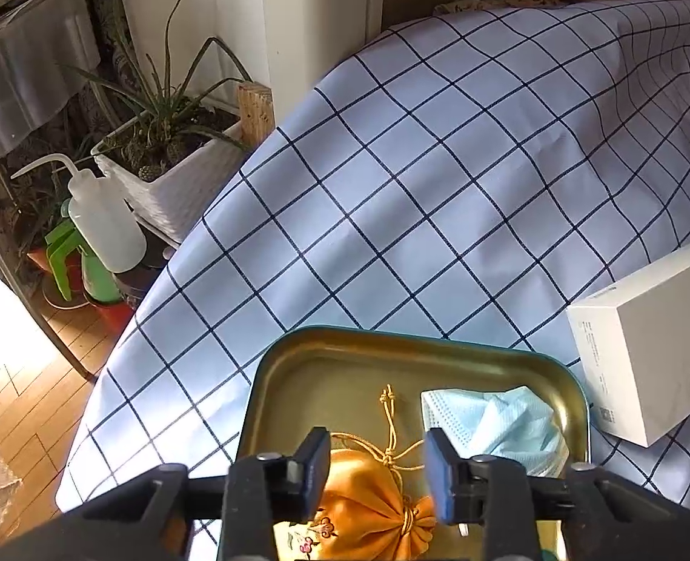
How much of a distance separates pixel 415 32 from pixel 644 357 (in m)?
0.284

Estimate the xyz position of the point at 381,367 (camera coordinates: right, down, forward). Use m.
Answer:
(0.024, 0.056, 0.286)

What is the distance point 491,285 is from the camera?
0.280 metres

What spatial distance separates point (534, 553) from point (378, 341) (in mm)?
219

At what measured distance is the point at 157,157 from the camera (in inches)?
16.28

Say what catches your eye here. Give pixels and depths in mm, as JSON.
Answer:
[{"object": "white box", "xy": [669, 328], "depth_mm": 216}, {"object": "gold metal tin", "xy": [409, 346], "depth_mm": 272}, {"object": "crumpled blue face mask", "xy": [494, 419], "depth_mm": 226}, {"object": "potted plant", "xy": [166, 128], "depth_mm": 423}, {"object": "orange drawstring pouch", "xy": [378, 510], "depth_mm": 208}, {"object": "squeeze bottle", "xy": [106, 219], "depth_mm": 445}]

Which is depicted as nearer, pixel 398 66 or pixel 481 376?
pixel 481 376

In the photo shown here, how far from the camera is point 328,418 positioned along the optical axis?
10.71 inches

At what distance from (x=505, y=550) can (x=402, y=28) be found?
0.358 m

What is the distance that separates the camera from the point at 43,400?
26.20 inches

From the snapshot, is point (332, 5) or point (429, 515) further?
point (332, 5)

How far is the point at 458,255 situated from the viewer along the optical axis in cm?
28.4

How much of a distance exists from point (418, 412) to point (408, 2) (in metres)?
0.326

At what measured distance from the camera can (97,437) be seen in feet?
0.894

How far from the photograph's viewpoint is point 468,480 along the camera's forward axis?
94 mm

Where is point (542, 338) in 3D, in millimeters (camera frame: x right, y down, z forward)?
(129, 37, 275)

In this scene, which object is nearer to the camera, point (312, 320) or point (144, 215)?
point (312, 320)

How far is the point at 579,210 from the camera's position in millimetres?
281
